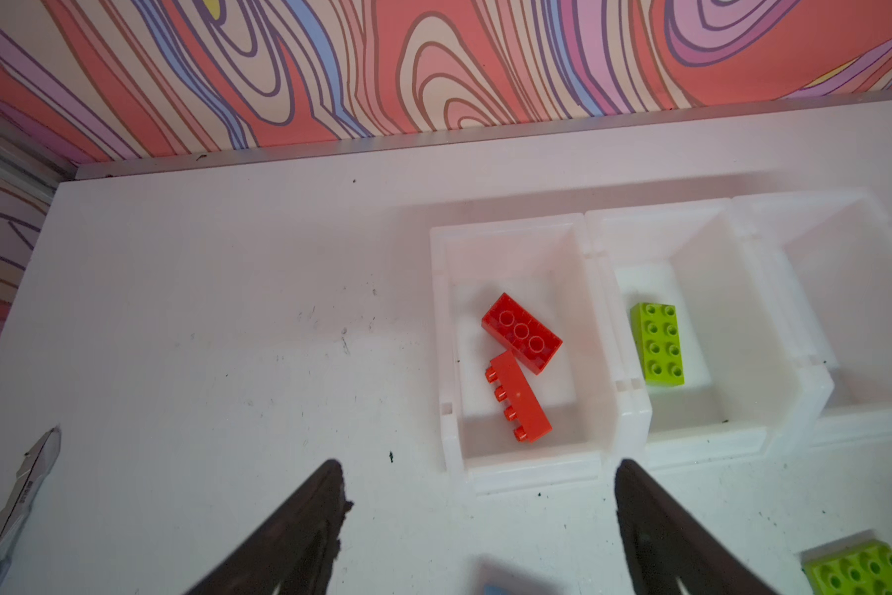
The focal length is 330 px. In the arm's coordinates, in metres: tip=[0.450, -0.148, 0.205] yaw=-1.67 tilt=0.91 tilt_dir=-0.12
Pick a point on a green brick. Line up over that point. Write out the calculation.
Green brick: pixel (658, 343)
Spot straight below the gripper: (470, 471)
Gap right in the image ~ 0.156 m
Gap up in the image ~ 0.088 m
Image right, in the arm's axes = (cos(yaw), sin(yaw)) = (cos(-1.67), sin(-1.67)) = (-0.099, -0.995)
Image up, in the arm's axes = (-sin(yaw), cos(yaw)) = (0.995, -0.099)
Move = gap right * image right + gap up * image up = 0.156 * (-0.099, -0.995) + 0.088 * (0.995, -0.099) = (0.072, -0.164) m
Goal = tip + move = (0.450, -0.148) + (0.072, -0.164) = (0.522, -0.312) m
Distance to move = sqrt(0.072**2 + (-0.164)**2) = 0.179 m
Lined up before moving (within 0.02 m)? 0.179 >= 0.02, so no
